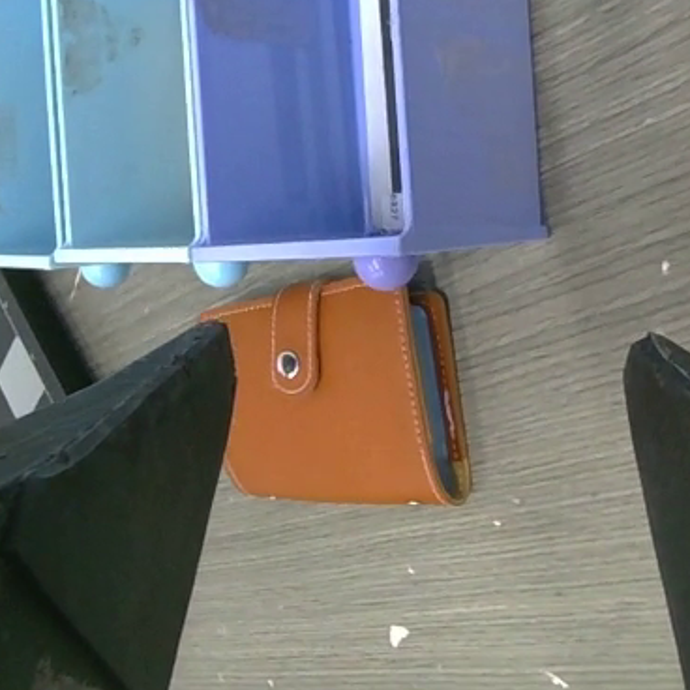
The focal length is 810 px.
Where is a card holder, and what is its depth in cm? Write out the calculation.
Pixel: (349, 435)
Edge pixels: (320, 282), (350, 502)
Apparent span = sqrt((350 - 320)**2 + (502 - 282)**2) = 222 px
Real span ~ 7.7 cm
Depth = focal length * real span / apparent span = 810 * 7.7 / 222 = 28.1 cm
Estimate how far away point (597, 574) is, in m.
0.247
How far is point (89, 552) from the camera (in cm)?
8.9
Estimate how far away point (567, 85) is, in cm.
24.2
